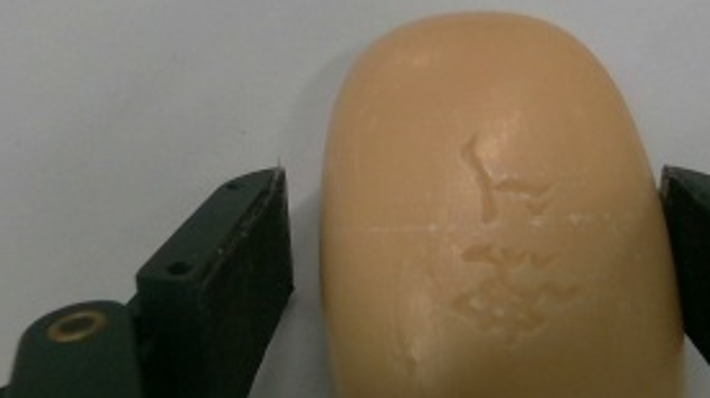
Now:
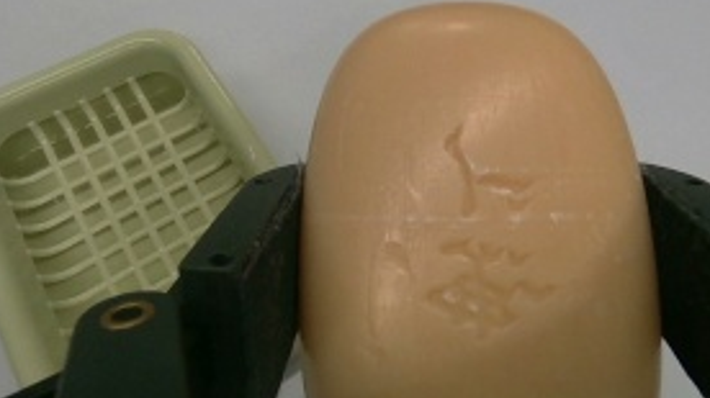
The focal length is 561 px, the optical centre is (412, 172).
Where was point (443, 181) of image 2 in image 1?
moved
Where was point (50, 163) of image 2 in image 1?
out of view
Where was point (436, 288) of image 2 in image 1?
moved
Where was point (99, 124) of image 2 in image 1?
out of view
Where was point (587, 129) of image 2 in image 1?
moved
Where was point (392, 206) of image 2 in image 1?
moved
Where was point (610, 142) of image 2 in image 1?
moved
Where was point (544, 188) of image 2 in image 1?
moved
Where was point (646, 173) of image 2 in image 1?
on the gripper
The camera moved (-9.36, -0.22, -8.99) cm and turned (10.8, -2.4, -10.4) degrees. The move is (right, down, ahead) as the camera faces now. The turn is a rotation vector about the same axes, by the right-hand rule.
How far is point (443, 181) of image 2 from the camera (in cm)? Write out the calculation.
Match in image 1: it moved, so can't triangulate
Estimated depth ≈ 8.0 cm
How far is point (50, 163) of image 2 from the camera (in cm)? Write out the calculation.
Match in image 1: out of view, so can't triangulate
Estimated depth ≈ 18.7 cm
